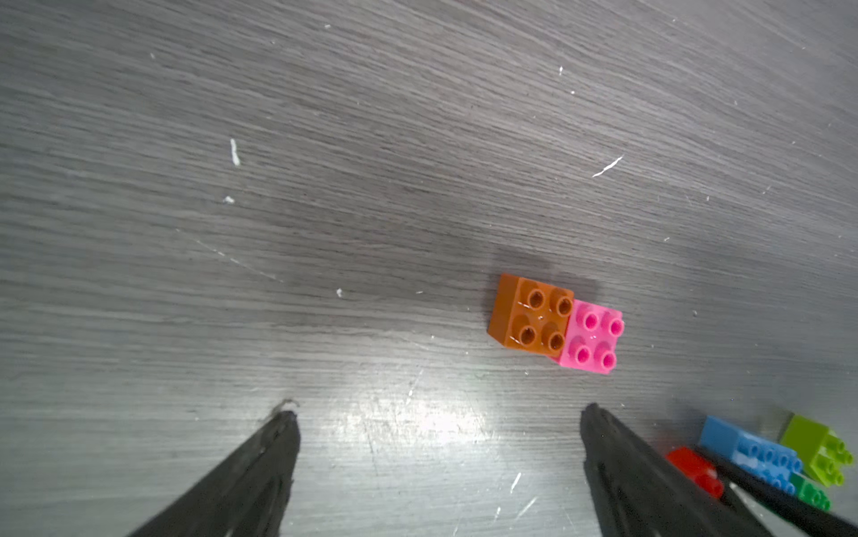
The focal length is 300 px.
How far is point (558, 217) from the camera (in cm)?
16.3
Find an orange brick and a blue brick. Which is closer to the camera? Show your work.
Orange brick: pixel (532, 312), depth: about 14.0 cm
Blue brick: pixel (770, 461), depth: about 18.1 cm
Depths: 14.0 < 18.1
Answer: orange brick
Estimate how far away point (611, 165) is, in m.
0.171
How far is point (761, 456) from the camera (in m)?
0.181
